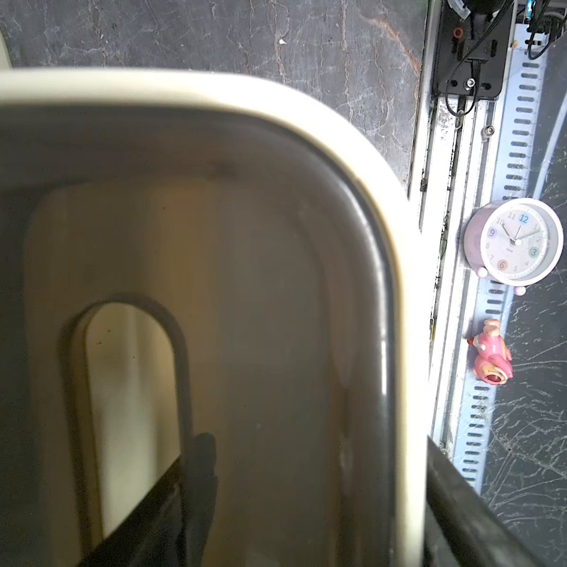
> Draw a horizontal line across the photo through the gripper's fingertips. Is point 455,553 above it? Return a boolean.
False.
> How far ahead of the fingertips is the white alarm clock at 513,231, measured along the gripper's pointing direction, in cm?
25.2cm.
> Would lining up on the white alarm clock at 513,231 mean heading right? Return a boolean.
True
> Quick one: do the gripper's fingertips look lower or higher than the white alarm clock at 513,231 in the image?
Lower.
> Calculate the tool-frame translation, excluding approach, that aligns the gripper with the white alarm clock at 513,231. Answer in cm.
21.4cm right and 2.8cm down.
